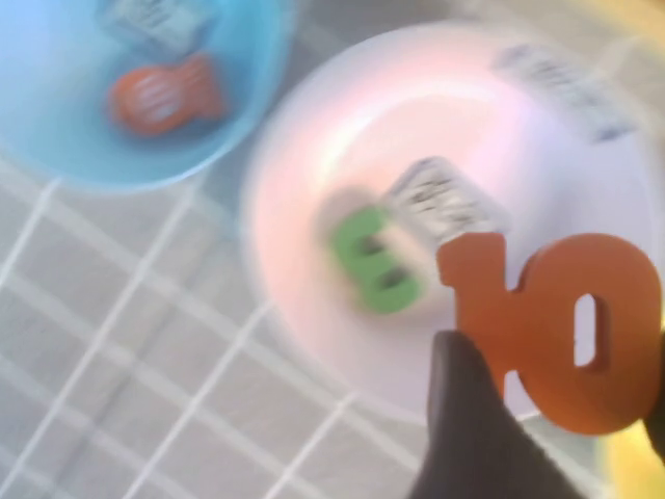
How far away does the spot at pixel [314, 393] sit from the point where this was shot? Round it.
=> 10 in
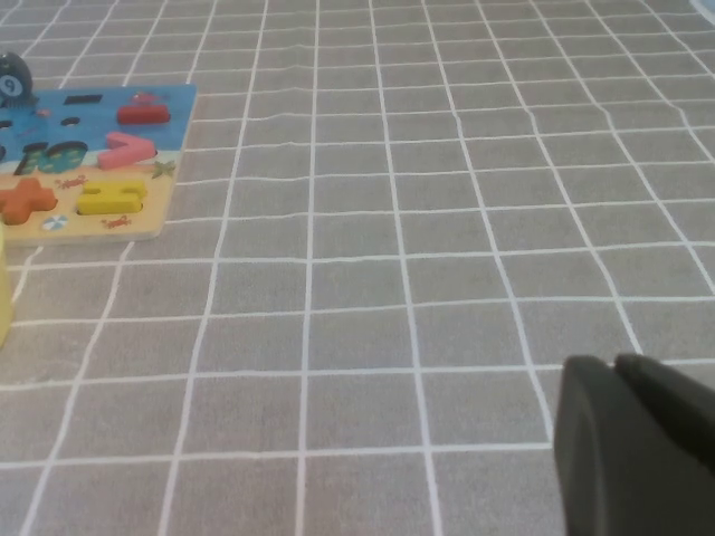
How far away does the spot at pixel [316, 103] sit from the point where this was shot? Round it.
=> 19 in
